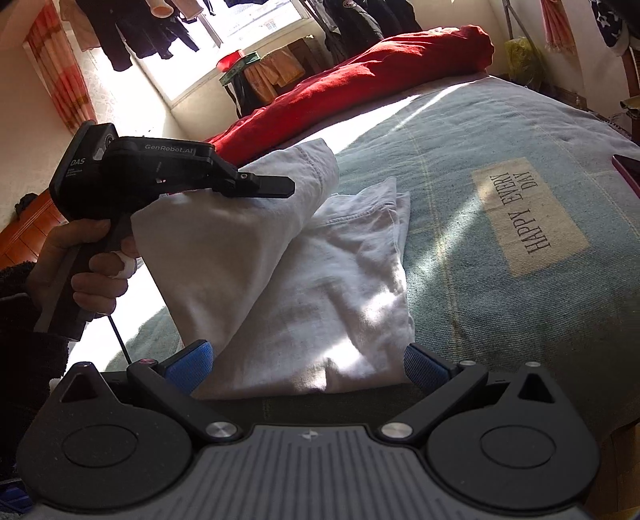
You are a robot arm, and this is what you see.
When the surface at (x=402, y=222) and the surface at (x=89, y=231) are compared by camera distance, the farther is the surface at (x=402, y=222).
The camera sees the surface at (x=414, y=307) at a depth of 220 millimeters.
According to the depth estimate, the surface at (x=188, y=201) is 194 millimeters from the camera.
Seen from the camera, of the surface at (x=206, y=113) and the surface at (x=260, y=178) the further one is the surface at (x=206, y=113).
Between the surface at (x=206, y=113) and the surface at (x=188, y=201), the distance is 2814 millimeters.
